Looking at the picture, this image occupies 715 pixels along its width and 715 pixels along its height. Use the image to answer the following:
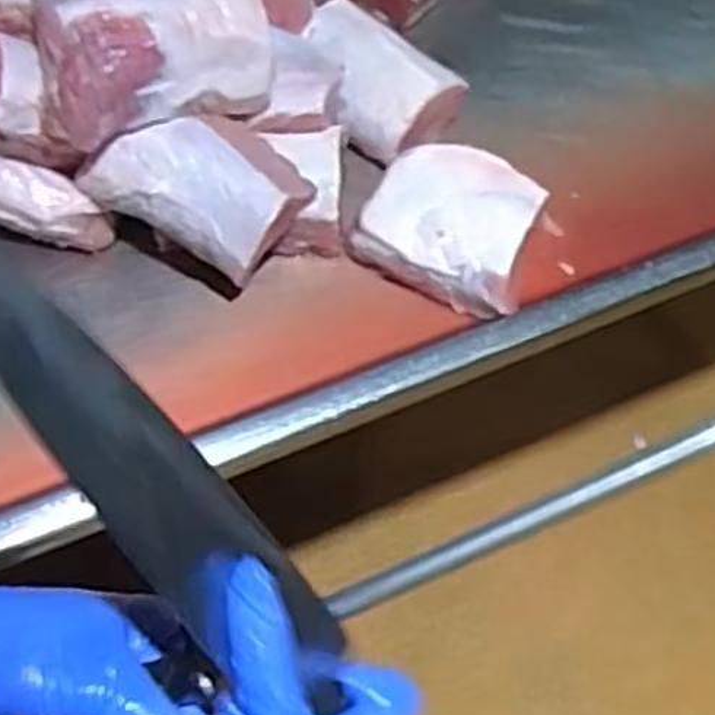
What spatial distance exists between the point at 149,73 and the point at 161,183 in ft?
0.29

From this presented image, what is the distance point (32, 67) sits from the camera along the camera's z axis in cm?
84.1

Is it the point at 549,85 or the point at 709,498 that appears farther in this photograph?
the point at 709,498

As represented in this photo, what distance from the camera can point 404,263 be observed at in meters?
0.89

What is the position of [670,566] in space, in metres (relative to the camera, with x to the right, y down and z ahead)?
(0.507, 0.340, 1.700)

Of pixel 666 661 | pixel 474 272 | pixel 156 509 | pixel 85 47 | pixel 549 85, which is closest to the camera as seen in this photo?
pixel 156 509

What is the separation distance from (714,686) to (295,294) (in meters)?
1.08

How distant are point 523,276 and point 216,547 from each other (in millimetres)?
595

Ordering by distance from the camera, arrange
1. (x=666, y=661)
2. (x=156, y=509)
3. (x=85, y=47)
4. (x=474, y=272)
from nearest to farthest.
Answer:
(x=156, y=509) < (x=85, y=47) < (x=474, y=272) < (x=666, y=661)

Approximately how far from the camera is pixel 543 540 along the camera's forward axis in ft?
5.55

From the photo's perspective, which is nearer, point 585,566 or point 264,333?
point 264,333

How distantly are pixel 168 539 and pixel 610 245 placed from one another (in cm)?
73.5

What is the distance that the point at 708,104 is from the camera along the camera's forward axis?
1077mm

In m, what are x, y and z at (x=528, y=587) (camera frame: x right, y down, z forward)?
(0.273, 0.367, 1.661)

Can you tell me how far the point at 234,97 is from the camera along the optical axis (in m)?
0.86

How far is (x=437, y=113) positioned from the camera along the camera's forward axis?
98.3cm

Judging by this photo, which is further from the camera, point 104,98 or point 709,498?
point 709,498

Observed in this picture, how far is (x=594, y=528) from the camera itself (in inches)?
67.17

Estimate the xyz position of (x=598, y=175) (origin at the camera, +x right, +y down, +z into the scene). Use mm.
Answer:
(240, -182, 1031)

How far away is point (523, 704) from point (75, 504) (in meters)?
1.05

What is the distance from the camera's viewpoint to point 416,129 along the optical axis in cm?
95.6

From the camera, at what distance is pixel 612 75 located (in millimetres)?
1119

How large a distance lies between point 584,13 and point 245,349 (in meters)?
0.57
